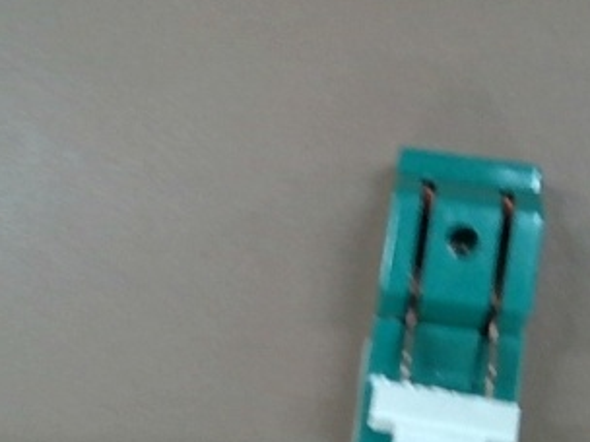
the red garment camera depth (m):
no red garment visible
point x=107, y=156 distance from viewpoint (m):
0.265
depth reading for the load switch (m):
0.191
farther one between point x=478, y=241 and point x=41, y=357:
point x=41, y=357
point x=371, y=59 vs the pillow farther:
not in the image
